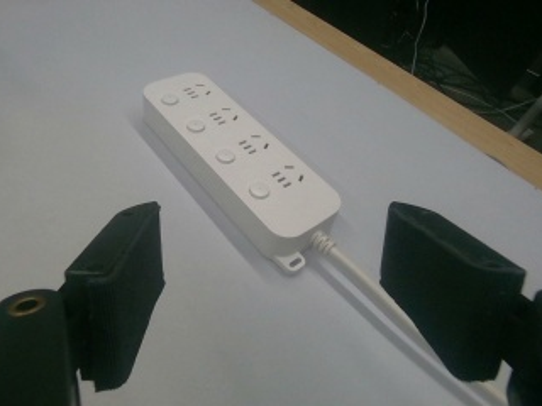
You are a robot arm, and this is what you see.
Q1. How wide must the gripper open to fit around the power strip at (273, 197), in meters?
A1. Approximately 0.075 m.

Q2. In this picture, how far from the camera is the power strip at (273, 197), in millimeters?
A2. Looks like 268 mm.

